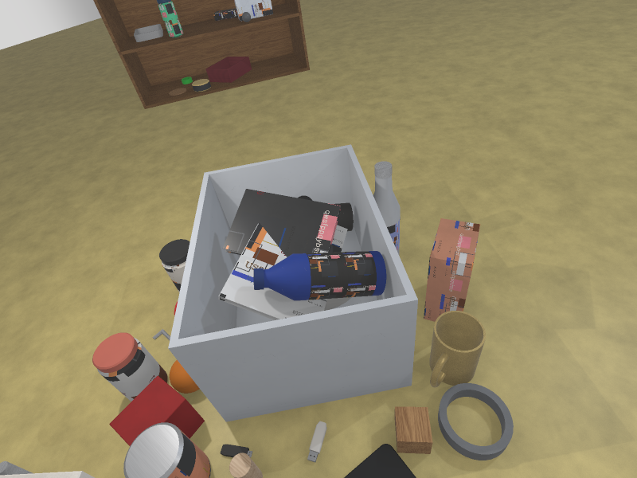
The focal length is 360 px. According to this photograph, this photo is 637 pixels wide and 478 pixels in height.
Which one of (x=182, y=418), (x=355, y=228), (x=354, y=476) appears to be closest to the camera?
(x=354, y=476)

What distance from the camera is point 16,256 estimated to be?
0.98 metres

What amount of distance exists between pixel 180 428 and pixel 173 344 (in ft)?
0.62

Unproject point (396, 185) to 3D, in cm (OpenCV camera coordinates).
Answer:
(21.2, -14.5, 97.4)

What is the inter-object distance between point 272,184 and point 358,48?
1.54 m

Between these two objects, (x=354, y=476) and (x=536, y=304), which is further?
(x=536, y=304)

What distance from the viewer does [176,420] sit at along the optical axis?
520mm

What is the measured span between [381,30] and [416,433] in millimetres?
2254

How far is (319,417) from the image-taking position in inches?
21.84

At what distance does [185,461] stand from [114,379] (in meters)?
0.18

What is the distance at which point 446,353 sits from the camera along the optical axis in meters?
0.51

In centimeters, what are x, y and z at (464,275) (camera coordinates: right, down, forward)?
(22.1, 5.5, 54.5)

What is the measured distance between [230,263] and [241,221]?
16.8 centimetres

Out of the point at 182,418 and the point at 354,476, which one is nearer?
the point at 354,476

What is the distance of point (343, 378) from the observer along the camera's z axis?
526mm

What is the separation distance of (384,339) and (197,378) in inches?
9.97

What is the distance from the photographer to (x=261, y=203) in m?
0.62

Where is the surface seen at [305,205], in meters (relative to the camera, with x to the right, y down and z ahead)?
(-0.022, -0.056, 0.612)

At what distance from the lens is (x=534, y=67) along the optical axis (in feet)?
4.69

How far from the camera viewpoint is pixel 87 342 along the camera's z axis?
0.72 metres

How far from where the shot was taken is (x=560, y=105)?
1.17 meters

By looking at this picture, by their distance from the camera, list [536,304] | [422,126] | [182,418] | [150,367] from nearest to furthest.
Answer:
[182,418], [150,367], [536,304], [422,126]

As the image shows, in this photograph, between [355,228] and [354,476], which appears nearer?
[354,476]
